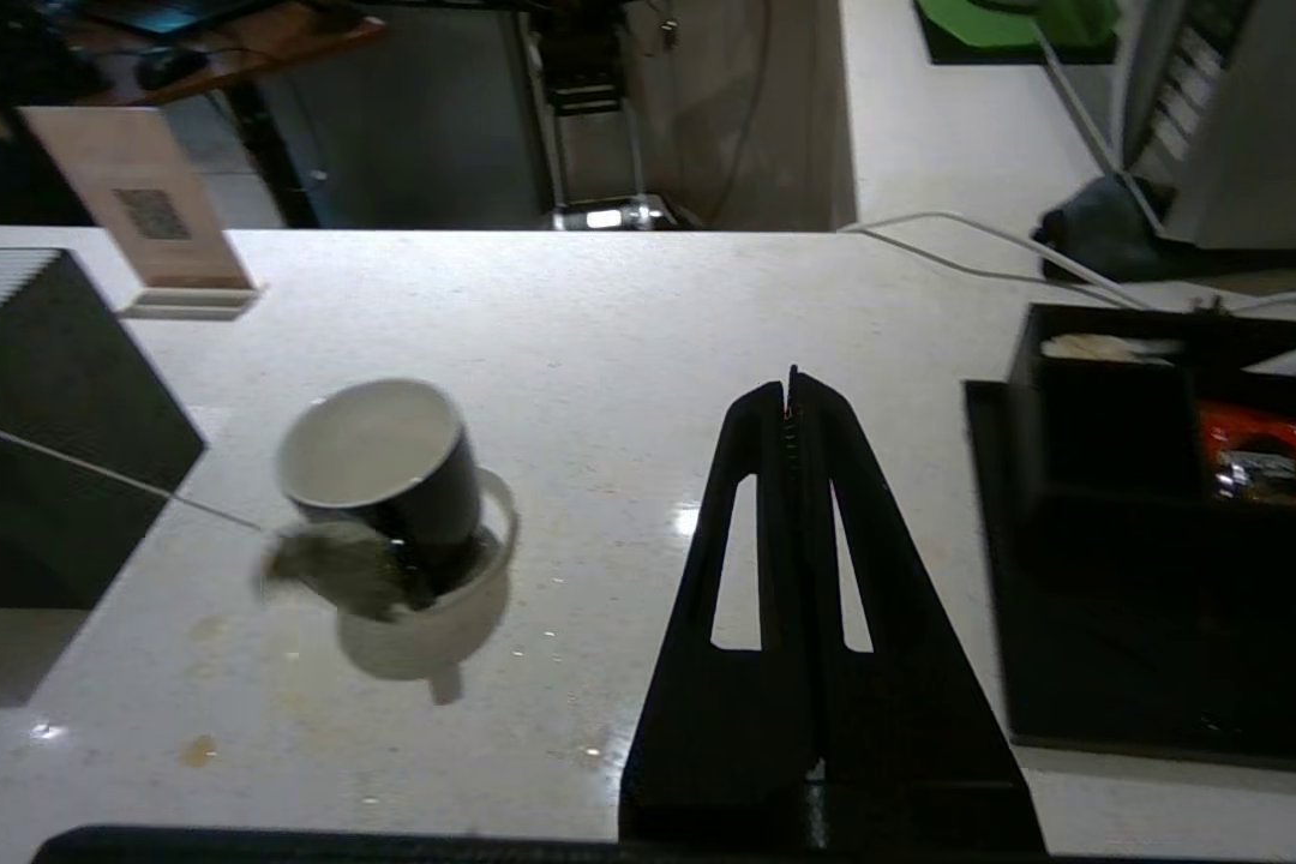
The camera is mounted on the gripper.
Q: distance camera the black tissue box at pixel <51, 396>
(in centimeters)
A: 41 cm
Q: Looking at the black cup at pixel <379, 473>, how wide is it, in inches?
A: 4 in
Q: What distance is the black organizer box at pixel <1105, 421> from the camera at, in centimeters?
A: 41 cm
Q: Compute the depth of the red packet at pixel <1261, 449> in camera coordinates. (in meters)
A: 0.40 m
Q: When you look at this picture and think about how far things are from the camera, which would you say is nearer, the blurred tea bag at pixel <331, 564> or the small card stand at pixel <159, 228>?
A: The blurred tea bag
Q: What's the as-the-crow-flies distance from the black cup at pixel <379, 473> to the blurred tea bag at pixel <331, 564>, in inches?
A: 2 in
